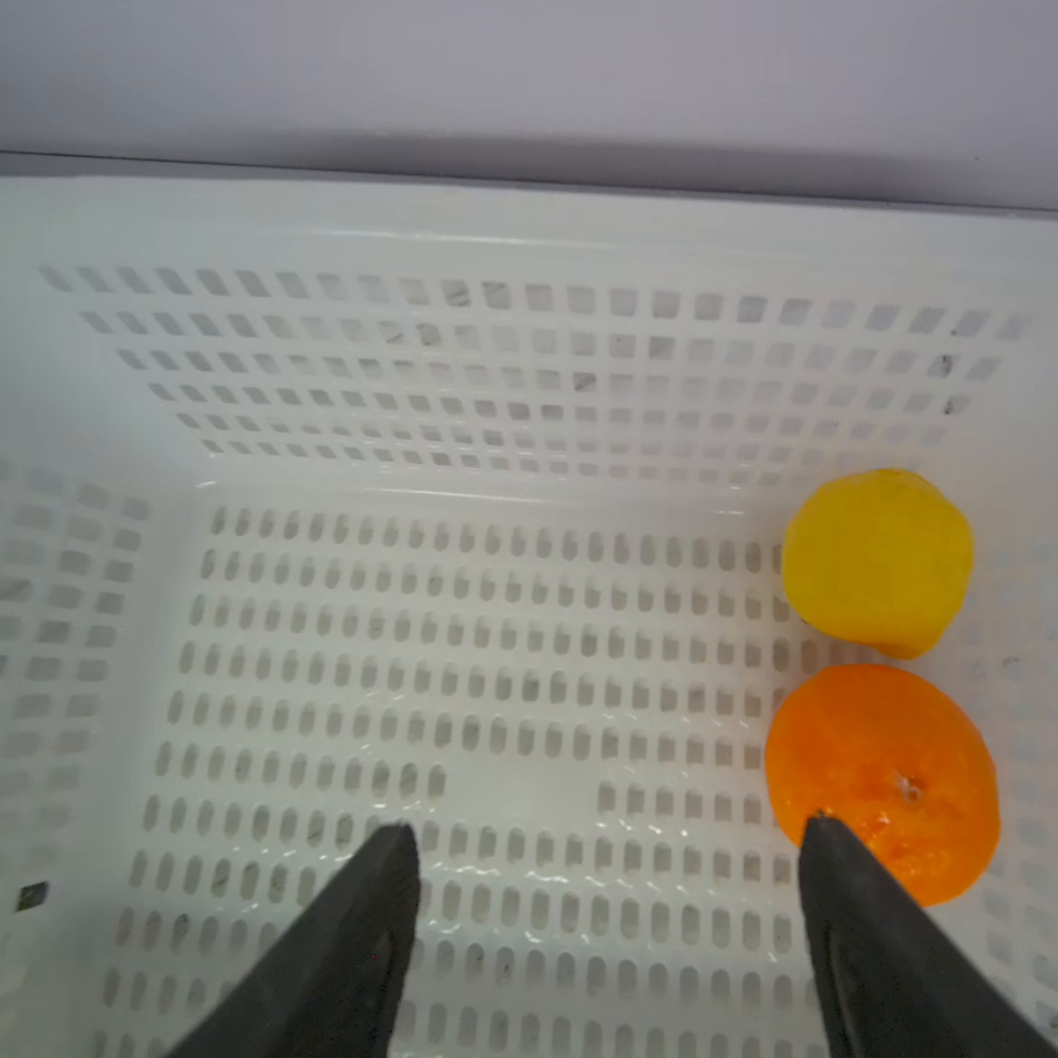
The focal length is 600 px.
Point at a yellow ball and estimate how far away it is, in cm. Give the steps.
Position in the image: (879, 538)
Endpoints: (848, 640), (907, 472)
Apparent size = sqrt((907 - 848)**2 + (640 - 472)**2) = 178 px
True size ~ 5.1 cm
Distance = focal length * true size / apparent size = 600 * 5.1 / 178 = 17.2 cm
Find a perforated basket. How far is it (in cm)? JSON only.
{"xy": [279, 504], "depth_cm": 22.7}
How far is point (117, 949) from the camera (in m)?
0.195
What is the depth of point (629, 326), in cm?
15.7
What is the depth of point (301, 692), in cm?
20.9
